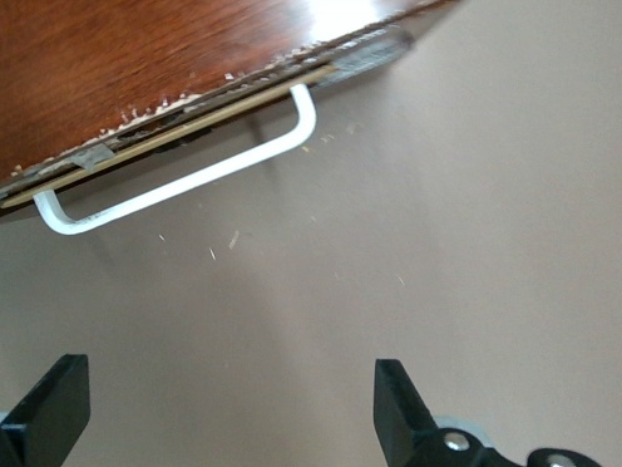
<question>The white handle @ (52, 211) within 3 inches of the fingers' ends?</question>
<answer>No.</answer>
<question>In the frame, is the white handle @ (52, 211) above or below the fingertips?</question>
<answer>Above.</answer>
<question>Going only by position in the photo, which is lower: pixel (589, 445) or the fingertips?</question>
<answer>Pixel (589, 445).</answer>
